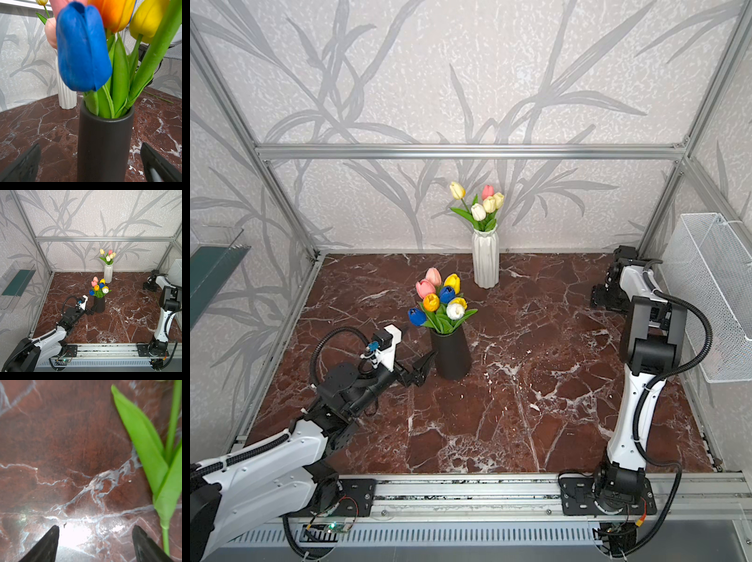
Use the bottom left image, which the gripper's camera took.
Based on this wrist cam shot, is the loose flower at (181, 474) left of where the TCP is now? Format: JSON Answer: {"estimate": false}
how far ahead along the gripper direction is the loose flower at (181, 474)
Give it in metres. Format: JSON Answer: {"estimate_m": 0.010}
